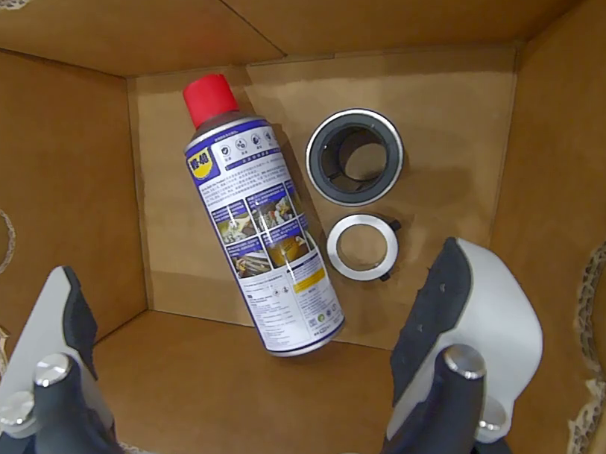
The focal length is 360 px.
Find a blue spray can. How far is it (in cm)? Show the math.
Position in the image: (261, 220)
Edge pixels: (203, 77), (308, 352)
Apparent size = sqrt((308 - 203)^2 + (352 - 77)^2) = 294 px
Real size: about 19.6 cm
Distance = focal length * real size / apparent size = 360 * 19.6 / 294 = 24.0 cm
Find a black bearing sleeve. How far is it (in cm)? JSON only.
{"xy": [352, 157], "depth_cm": 25.5}
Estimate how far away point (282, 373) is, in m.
0.260
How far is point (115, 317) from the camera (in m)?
0.309
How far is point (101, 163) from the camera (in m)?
0.280
